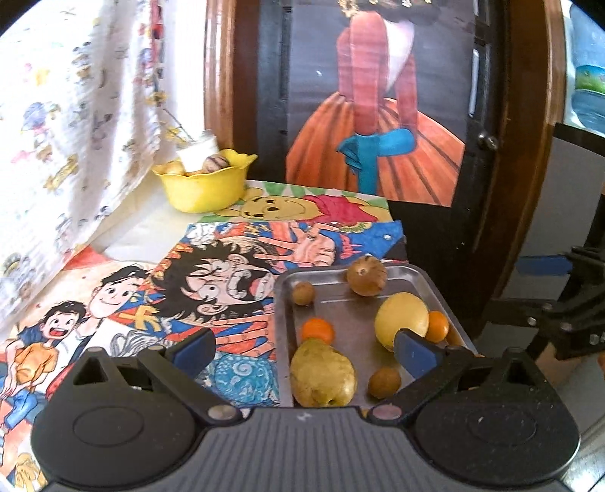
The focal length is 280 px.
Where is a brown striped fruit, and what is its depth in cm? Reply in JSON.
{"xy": [367, 280], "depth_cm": 32.1}
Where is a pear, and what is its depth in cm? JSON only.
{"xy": [322, 375], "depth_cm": 19.3}
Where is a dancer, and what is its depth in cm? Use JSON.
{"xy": [378, 114], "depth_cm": 76.0}
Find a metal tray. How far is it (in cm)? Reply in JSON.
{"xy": [421, 275], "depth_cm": 35.6}
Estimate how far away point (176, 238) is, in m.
0.457
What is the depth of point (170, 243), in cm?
44.4
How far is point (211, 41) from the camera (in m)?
0.484
